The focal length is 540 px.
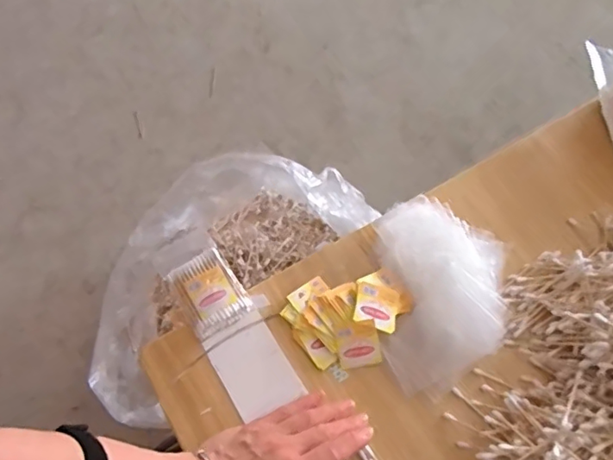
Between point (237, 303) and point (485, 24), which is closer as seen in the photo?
point (237, 303)

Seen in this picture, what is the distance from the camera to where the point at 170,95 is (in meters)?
1.246

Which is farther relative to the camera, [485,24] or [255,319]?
[485,24]

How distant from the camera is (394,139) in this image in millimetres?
1228

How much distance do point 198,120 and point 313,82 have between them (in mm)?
283

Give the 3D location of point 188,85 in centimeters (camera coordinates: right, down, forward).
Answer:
(-27.6, -33.6, 124.4)

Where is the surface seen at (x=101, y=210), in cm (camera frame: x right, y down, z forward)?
(-43.2, -4.2, 110.4)

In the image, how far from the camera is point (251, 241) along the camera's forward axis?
92.2cm

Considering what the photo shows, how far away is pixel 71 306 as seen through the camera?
101.6 cm

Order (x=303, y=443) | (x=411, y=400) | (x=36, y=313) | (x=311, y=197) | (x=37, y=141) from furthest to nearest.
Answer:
1. (x=37, y=141)
2. (x=36, y=313)
3. (x=311, y=197)
4. (x=411, y=400)
5. (x=303, y=443)

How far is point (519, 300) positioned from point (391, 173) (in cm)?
68.2

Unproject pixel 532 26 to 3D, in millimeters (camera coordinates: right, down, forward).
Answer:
(611, -554, 1548)

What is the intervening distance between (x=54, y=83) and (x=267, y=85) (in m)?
0.524

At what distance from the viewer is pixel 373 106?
126.9 cm

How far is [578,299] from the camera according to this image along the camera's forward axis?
1.685ft

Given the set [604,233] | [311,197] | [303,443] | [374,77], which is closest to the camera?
[303,443]

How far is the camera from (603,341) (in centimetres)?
47.6

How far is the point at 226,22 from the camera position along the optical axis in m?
1.351

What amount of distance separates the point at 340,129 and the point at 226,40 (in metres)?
0.388

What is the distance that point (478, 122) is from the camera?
123.8 cm

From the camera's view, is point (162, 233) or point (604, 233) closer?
point (604, 233)

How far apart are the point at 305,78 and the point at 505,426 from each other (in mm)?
973

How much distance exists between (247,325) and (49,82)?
104.7 centimetres
